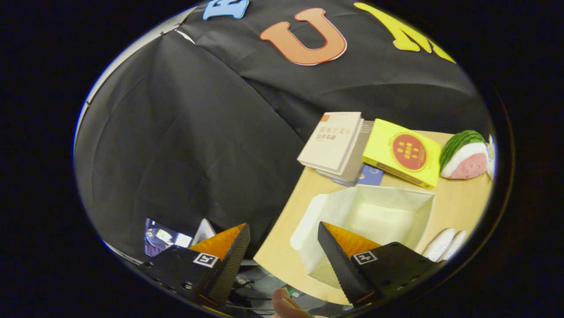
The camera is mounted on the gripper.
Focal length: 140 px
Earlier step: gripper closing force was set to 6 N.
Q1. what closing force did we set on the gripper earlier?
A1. The gripper closing force was set to 6 N.

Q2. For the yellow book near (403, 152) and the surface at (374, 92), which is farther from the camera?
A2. The surface at (374, 92)

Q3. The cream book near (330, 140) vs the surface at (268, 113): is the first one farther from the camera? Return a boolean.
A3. False

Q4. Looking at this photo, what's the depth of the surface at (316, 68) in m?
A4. ~0.445 m

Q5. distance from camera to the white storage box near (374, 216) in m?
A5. ~0.316 m

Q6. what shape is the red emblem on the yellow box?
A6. roughly round

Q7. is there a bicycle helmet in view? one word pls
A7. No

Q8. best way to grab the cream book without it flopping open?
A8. pinch both covers near the spine

